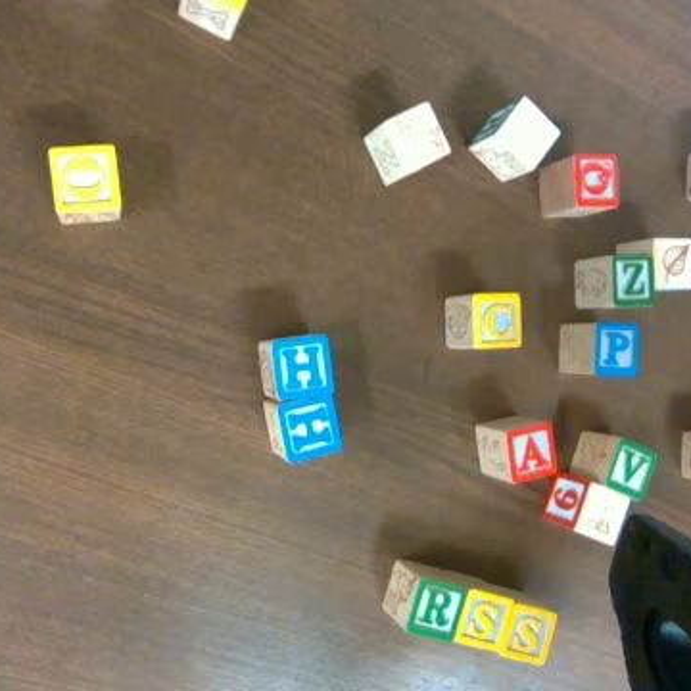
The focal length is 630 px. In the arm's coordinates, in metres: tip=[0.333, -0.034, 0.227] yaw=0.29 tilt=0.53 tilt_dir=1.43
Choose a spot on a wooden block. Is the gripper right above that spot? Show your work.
Wooden block: pixel (580, 181)
Where the gripper would land: (155, 420)
Offset right in the picture ≈ 0.236 m
Offset up in the picture ≈ 0.136 m
Picture right, in the arm's axes = (cos(yaw), sin(yaw)) = (cos(0.29), sin(0.29)) = (0.958, 0.286)
Picture up, in the arm's axes = (-sin(yaw), cos(yaw)) = (-0.286, 0.958)
Move = offset right · picture right + offset up · picture up = 0.236 · (0.958, 0.286) + 0.136 · (-0.286, 0.958) = (0.187, 0.198) m
New position = tip + move = (0.333, -0.034) + (0.187, 0.198) = (0.520, 0.164) m
Length of the move = √(0.187² + 0.198²) = 0.272 m
Lined up (within 0.02 m)? 0.272 ≥ 0.02, so no
